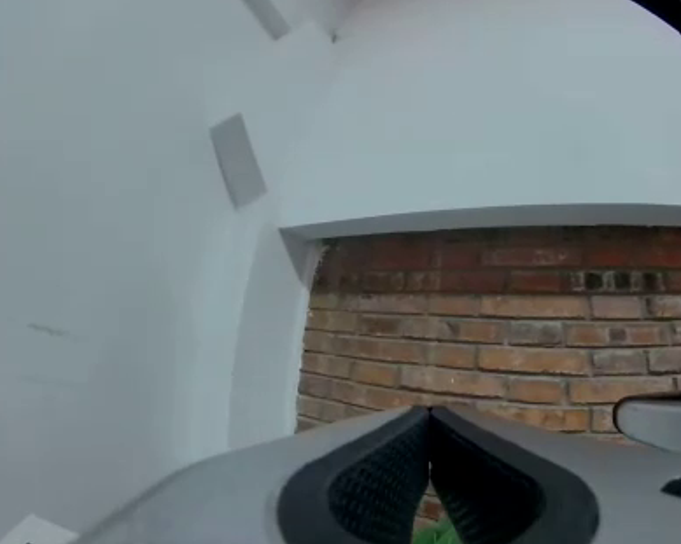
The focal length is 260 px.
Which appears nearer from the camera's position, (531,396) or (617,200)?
(617,200)

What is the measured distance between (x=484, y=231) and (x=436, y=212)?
0.164 meters

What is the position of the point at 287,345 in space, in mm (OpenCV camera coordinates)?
(-148, 199, 737)

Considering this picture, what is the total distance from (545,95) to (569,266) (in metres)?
0.408

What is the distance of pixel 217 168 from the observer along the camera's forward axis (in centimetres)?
73.2

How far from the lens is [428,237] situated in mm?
637

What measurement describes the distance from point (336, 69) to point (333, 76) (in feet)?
0.147

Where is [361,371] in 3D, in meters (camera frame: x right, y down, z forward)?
(0.044, 0.246, 0.633)

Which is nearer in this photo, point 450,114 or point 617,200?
point 617,200

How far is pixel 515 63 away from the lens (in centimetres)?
47.7

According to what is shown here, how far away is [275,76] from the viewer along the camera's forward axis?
773 mm

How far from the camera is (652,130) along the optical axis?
0.251m

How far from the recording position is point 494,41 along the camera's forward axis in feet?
1.773

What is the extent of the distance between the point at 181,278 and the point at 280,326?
277mm

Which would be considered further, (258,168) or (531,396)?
(258,168)

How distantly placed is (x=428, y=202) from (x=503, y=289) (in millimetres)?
254

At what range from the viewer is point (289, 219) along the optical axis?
2.332ft

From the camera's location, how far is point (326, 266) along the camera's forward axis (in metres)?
0.797

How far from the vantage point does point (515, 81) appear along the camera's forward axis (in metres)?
0.462

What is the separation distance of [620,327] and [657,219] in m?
0.241

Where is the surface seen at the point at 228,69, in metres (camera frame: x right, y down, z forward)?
(-0.375, -0.595, 0.704)
